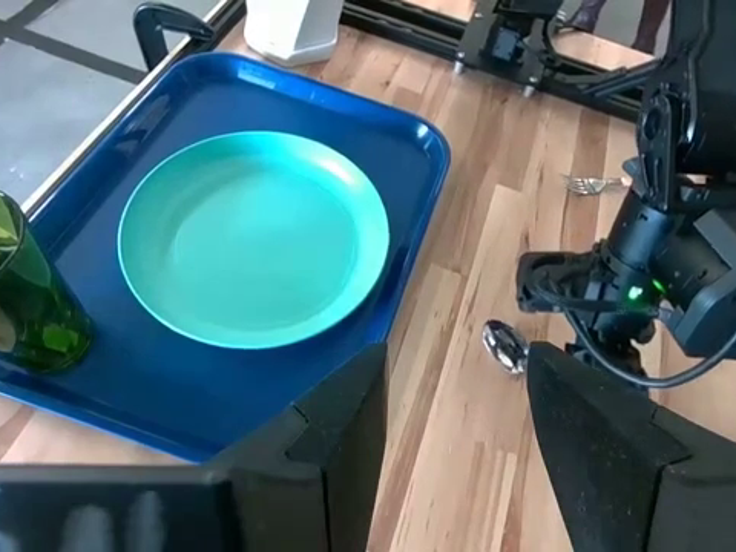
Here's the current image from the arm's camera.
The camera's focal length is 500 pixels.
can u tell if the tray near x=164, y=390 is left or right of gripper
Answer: left
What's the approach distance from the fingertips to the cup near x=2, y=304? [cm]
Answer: 19.9cm
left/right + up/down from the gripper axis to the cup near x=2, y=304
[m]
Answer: 0.283m left, then 0.069m down
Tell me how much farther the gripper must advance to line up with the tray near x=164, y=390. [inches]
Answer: 10.8in
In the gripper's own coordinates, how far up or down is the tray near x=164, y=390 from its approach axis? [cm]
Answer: 18.2cm down
